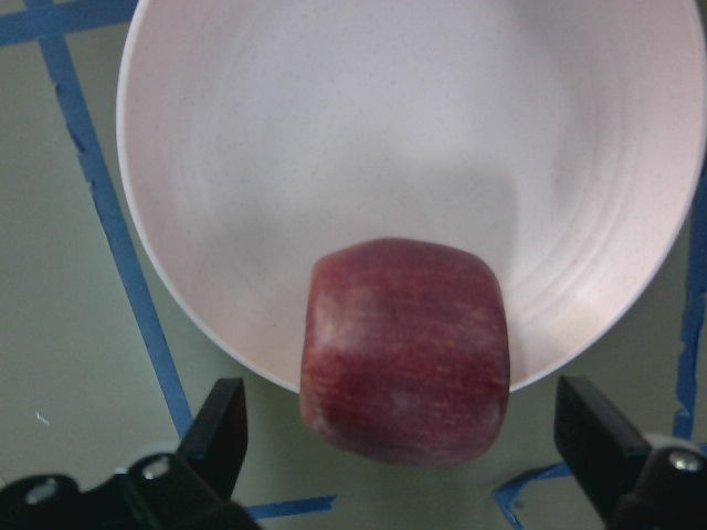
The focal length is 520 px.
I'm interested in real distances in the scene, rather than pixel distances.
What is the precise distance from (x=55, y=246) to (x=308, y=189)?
10.9 cm

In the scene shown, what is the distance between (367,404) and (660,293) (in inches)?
5.96

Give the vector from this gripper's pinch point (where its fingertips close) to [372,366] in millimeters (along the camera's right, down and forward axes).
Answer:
(-8, -9, -11)

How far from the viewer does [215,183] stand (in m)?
0.193

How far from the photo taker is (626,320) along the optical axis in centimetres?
23.0

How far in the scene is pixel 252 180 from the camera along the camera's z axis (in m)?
0.197

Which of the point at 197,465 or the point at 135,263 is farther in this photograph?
the point at 135,263

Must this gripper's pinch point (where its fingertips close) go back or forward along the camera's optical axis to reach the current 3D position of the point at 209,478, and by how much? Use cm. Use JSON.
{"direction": "back", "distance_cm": 4.9}

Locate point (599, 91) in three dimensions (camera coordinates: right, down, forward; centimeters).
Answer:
(8.5, -6.2, 18.6)

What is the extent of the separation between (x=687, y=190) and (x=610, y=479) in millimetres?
115

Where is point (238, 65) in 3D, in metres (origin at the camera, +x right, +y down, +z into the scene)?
(-0.043, -0.069, 0.180)

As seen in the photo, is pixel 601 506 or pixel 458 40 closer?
pixel 601 506

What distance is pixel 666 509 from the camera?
0.083 meters

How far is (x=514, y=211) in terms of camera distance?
0.673ft

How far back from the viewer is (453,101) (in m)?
0.189

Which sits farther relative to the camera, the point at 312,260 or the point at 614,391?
the point at 614,391

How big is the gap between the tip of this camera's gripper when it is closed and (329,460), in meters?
0.118

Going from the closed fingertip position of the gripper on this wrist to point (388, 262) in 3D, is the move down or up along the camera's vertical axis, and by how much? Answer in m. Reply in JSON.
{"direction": "up", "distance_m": 0.039}

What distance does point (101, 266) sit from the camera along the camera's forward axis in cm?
21.7

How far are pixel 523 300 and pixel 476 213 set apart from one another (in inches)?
1.66

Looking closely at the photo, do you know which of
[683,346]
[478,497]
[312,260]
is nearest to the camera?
[312,260]

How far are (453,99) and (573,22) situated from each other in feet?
0.154

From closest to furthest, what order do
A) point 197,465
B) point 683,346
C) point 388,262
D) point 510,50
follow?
point 197,465 < point 388,262 < point 510,50 < point 683,346

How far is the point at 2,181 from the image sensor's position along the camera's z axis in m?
0.203

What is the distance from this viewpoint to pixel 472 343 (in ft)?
0.484

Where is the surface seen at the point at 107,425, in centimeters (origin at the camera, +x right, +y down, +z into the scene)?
(-12.2, 7.8, 24.7)

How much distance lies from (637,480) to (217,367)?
0.180m
